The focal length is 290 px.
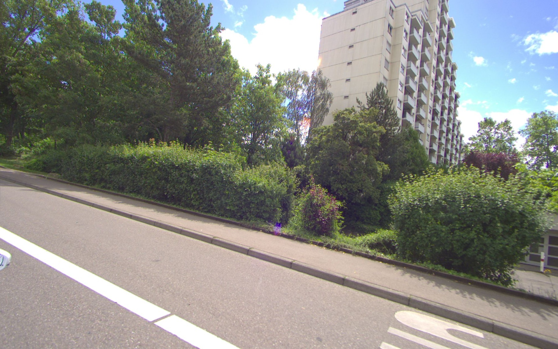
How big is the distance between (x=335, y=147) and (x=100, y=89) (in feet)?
49.3

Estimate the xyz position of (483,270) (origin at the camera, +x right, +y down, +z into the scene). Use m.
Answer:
(4.85, 2.02, 6.85)

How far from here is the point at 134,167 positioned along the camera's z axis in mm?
11429

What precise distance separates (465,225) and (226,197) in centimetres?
653

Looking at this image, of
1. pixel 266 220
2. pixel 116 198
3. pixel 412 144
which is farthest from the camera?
pixel 412 144

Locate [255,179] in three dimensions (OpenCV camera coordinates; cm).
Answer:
(-77, -10, 894)

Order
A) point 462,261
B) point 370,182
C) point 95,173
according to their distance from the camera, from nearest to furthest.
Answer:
point 462,261 < point 95,173 < point 370,182

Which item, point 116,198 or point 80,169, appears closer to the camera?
point 116,198

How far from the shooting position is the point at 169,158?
10659 mm

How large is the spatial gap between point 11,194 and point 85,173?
4291 mm

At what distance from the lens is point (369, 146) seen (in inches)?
928

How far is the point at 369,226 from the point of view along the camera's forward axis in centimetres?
2302

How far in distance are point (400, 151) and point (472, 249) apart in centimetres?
3078

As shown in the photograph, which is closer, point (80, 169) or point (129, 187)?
point (129, 187)

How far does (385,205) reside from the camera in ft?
76.2

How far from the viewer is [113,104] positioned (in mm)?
14819

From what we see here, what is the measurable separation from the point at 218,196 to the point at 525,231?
7.65 m

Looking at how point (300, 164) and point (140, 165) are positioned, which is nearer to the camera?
point (140, 165)

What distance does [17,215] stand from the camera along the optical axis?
6.40 meters

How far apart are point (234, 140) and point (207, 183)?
60.0 ft

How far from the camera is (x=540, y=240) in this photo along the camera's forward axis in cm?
557

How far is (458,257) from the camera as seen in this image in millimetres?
6621

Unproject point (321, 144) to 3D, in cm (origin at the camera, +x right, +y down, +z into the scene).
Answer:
(364, -324, 2545)
